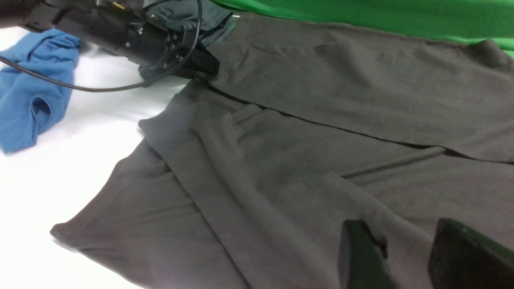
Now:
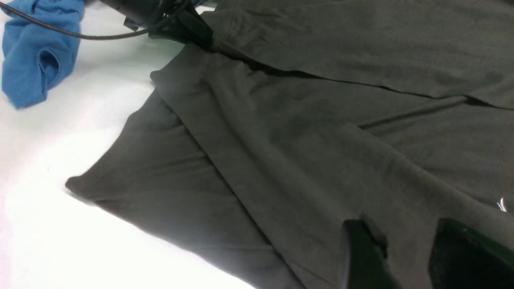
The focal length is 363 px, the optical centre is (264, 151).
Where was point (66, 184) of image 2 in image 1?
[51, 231]
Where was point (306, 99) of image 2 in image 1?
[291, 148]
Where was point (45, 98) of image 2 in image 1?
[34, 143]
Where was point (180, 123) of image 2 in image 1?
[168, 169]
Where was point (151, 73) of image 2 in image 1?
[140, 121]
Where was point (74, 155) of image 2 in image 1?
[61, 201]
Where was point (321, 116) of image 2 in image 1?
[306, 165]
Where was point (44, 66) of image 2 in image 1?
[36, 112]
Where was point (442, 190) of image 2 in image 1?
[423, 241]
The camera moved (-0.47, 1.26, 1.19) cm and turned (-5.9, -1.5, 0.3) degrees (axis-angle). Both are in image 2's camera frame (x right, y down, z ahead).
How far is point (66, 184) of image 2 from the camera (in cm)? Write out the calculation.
In image 1: (51, 231)
Lens distortion: small
Corrected for the turn = (51, 231) rotated by (5.9, 1.5, -0.3) degrees = (67, 193)
Parallax in y = 193 - 184 = 9 px, too small to triangulate
Estimated depth ≈ 48.2 cm
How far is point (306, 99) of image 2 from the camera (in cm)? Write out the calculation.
In image 1: (291, 148)
Lens distortion: small
Corrected for the turn = (291, 148) rotated by (5.9, 1.5, -0.3) degrees = (301, 110)
Parallax in y = 110 - 99 = 11 px
Pixels from centre = 110 - 151 = -41 px
Depth = (focal length × move down - pixels from centre × move ahead) / parallax = (363 × 1.26 - (-41) × 1.19) / 11 = (457.38 - (-48.79)) / 11 = 506.17 / 11 = 46.0 cm
